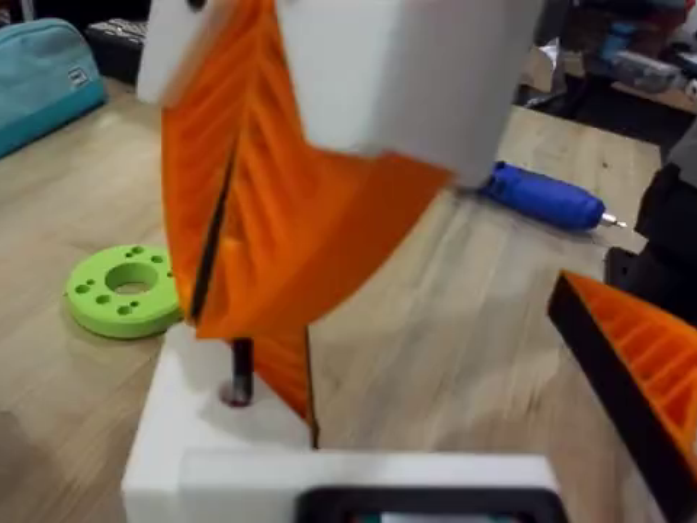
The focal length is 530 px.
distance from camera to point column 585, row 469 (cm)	34.9
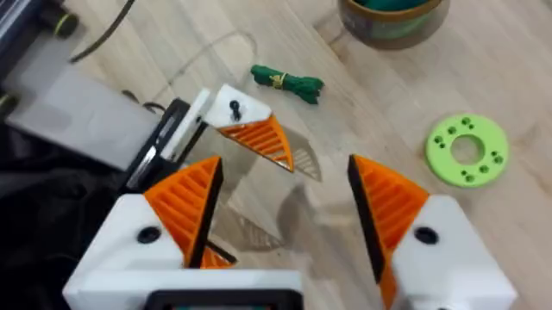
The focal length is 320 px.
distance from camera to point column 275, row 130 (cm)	29.7
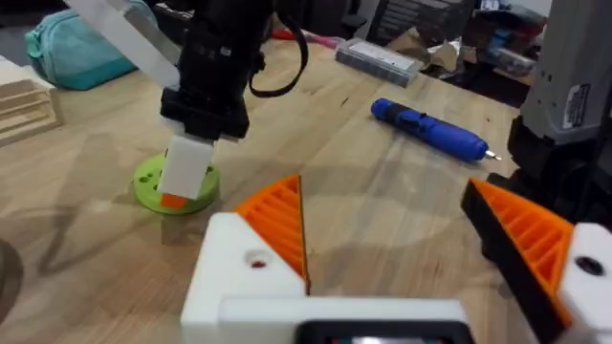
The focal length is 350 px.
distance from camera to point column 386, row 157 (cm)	54.5
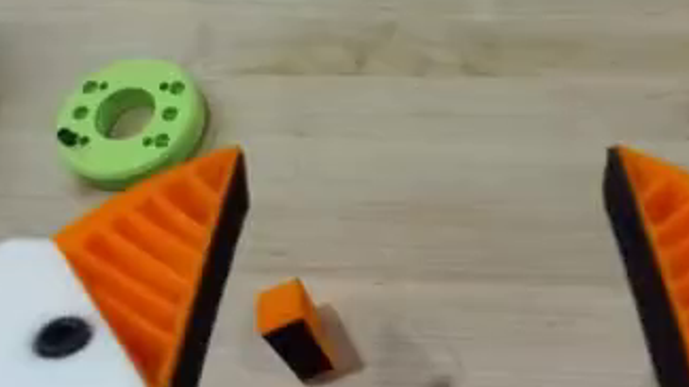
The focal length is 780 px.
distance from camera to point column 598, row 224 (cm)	42.8
